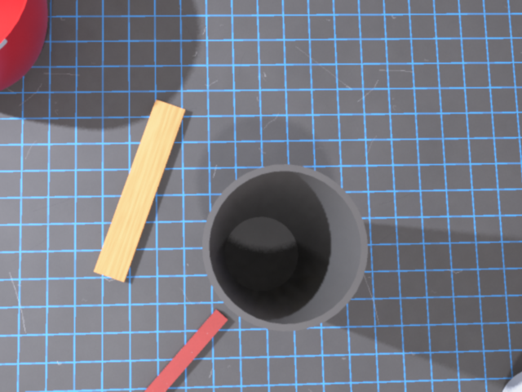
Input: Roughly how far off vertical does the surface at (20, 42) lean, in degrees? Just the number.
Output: 2
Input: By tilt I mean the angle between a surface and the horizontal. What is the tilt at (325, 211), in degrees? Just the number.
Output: 84
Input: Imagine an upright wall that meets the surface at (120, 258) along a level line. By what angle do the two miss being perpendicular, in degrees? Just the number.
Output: 0
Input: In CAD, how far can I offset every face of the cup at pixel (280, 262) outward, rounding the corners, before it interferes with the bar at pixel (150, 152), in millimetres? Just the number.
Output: 46
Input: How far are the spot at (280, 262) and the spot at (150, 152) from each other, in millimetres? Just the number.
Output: 103
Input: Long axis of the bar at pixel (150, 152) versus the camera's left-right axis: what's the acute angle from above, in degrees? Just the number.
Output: 72
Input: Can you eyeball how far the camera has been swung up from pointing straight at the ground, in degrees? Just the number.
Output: 9
